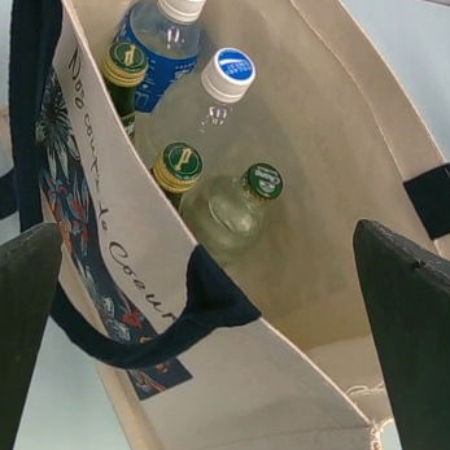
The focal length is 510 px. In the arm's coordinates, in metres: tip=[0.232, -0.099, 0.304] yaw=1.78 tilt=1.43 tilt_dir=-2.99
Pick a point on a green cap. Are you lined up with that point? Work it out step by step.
Green cap: at (263, 179)
Going straight down, the gripper lands at: (99, 337)
Offset right in the image ≈ 0.095 m
Offset up in the image ≈ 0.107 m
Image right, in the arm's axes = (cos(yaw), sin(yaw)) = (cos(1.78), sin(1.78)) = (-0.208, 0.978)
Image up, in the arm's axes = (-sin(yaw), cos(yaw)) = (-0.978, -0.208)
Move = offset right * image right + offset up * image up = 0.095 * (-0.208, 0.978) + 0.107 * (-0.978, -0.208) = (-0.124, 0.071) m
New position = tip + move = (0.232, -0.099) + (-0.124, 0.071) = (0.108, -0.028) m
Length of the move = sqrt((-0.124)^2 + 0.071^2) = 0.143 m
Lined up (within 0.02 m)? 0.143 >= 0.02, so no
